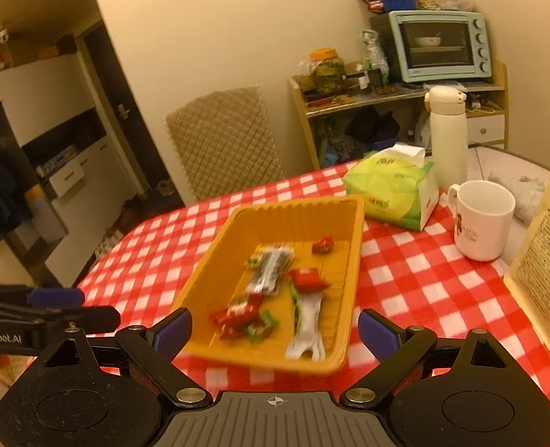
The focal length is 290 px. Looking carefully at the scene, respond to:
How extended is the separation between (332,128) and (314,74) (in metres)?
0.30

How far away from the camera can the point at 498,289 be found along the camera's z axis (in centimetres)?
27.1

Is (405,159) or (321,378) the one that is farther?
(405,159)

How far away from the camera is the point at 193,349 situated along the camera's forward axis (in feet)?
0.88

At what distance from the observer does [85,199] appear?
223.3 cm

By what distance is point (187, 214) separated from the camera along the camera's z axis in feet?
2.20

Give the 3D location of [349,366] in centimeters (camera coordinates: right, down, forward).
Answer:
(7.9, 15.0, 26.9)

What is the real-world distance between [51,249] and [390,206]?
2.43m

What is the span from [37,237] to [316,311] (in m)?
2.68

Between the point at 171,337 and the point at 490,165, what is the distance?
0.67 meters

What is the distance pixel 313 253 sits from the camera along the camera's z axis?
42.9 centimetres

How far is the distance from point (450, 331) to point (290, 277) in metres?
0.21

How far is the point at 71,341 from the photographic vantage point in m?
0.07

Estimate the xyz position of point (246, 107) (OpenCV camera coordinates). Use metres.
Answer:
(-0.117, -0.483, 1.128)

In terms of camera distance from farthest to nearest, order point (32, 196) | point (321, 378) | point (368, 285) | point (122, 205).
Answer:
point (122, 205)
point (32, 196)
point (368, 285)
point (321, 378)

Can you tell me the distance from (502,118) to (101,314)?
1.42m

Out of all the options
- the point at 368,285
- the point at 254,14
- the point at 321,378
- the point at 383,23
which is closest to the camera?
the point at 321,378

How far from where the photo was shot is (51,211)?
1809mm

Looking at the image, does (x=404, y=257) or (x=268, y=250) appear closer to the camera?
(x=404, y=257)

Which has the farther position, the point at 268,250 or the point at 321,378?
the point at 268,250

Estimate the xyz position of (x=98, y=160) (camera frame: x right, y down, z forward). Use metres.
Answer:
(-1.787, -0.665, 2.490)

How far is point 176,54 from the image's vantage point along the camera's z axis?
3.744 ft

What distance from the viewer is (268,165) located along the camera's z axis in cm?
124.0
